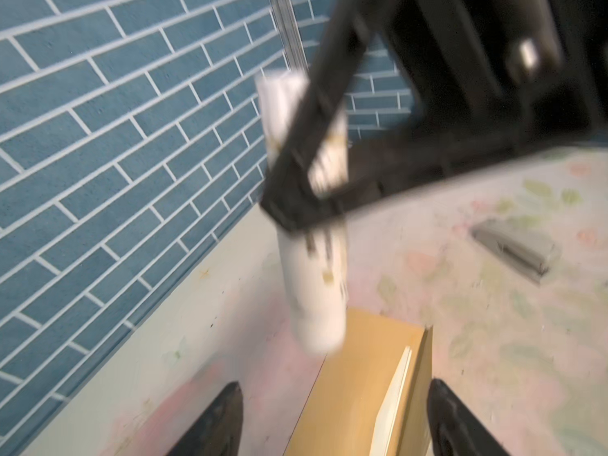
> Does the cream-beige paper letter seen at column 392, row 394 miss out on being the more distant of it and the white cylindrical plastic tube seen at column 315, row 288 from the lens? Return JSON.
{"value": "no"}
> Turning the photo 90 degrees so its left edge becomes the bottom, would the cream-beige paper letter seen at column 392, row 394 be above or below the gripper? Return JSON.
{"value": "above"}
